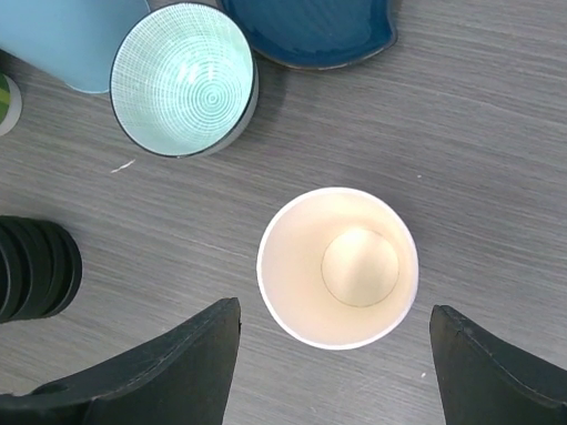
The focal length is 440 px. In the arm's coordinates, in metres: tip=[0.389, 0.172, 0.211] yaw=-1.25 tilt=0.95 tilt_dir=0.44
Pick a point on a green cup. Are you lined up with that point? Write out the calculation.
Green cup: at (2, 95)
Where the gripper would land, going straight down: (379, 300)
Error right in the picture ≈ -0.327 m
Error up in the picture ≈ 0.176 m
Picture right, in the arm's axes = (cos(yaw), sin(yaw)) = (cos(-1.25), sin(-1.25)) = (0.315, -0.949)
Picture up, in the arm's axes = (-sin(yaw), cos(yaw)) = (0.949, 0.315)
Move = error right × picture right + error up × picture up = -0.327 × (0.315, -0.949) + 0.176 × (0.949, 0.315) = (0.064, 0.366) m
New position = tip + move = (0.389, 0.172) + (0.064, 0.366) = (0.453, 0.538) m
Length of the move = √(0.064² + 0.366²) = 0.372 m
Lined up (within 0.02 m)? 0.372 ≥ 0.02, so no
